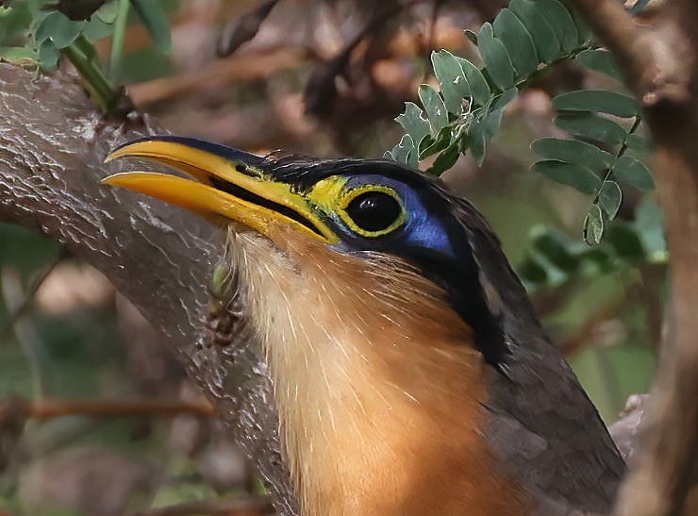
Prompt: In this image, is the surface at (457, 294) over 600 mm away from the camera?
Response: no

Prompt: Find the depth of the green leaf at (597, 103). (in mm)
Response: around 258 mm

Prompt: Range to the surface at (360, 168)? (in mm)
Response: around 263 mm

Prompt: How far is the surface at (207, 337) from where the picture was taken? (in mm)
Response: around 305 mm

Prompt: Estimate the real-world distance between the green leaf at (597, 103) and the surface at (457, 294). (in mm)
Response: around 41 mm

